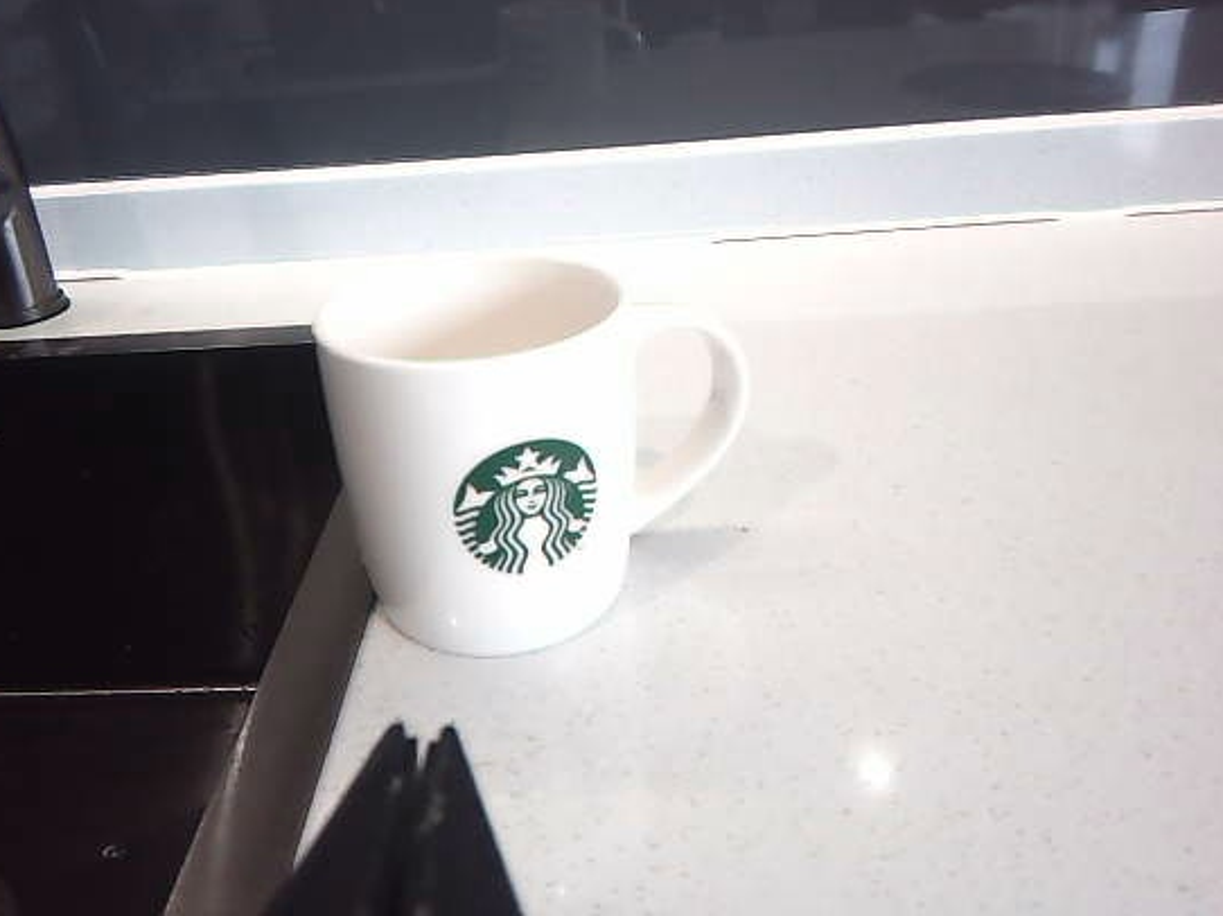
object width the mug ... 11.9 cm
